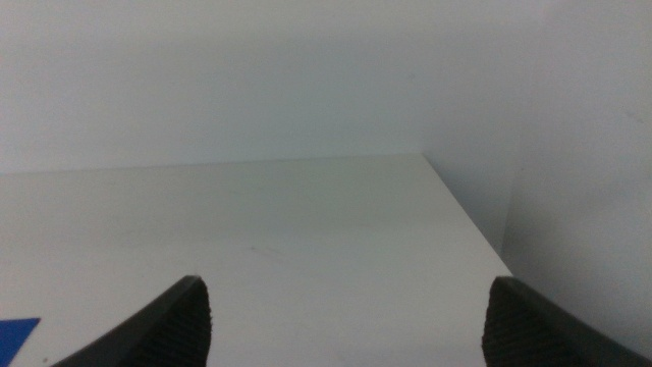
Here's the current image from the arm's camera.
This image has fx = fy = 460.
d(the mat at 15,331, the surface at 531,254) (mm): 630
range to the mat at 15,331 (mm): 357
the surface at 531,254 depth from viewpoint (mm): 680
